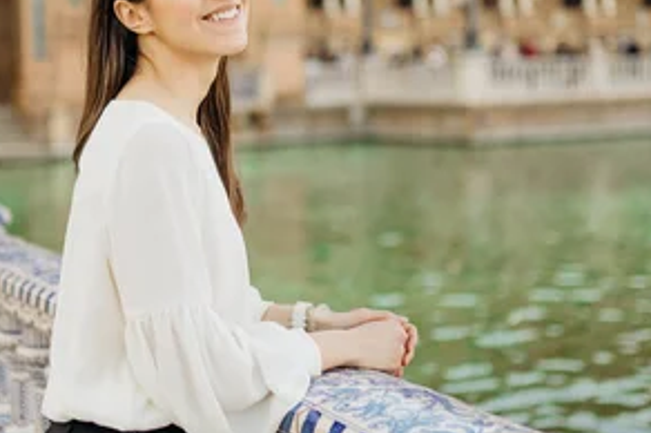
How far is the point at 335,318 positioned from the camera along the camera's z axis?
223 cm

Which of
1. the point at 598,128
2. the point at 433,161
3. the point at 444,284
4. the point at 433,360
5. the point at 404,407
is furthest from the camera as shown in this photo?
the point at 598,128

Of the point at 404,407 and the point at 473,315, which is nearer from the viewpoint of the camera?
the point at 404,407

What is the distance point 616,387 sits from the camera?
6.39 metres

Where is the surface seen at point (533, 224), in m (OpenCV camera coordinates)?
(1.96, 0.07, 12.36)

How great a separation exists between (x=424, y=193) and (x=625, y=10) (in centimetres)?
3113

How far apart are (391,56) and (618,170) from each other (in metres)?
17.0

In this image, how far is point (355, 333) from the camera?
6.55ft

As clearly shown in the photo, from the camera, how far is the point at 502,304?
851cm

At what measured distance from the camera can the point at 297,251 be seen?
11.0 meters

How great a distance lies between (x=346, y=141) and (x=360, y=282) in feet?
54.0

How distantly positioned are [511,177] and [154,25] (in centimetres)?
1519

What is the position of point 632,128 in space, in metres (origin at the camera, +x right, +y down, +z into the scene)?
(5.89, -1.71, 25.25)

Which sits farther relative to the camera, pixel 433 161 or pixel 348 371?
pixel 433 161

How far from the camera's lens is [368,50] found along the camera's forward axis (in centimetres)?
2966

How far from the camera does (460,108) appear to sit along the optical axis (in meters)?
23.9

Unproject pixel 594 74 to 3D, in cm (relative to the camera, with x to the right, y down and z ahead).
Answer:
(529, -280, 2576)

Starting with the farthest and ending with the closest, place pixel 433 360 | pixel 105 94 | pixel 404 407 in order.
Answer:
pixel 433 360, pixel 105 94, pixel 404 407

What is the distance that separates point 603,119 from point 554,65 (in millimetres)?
1411

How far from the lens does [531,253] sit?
10581mm

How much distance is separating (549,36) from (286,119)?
58.2ft

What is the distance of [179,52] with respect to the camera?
2.03 m

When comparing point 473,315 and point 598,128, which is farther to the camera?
point 598,128
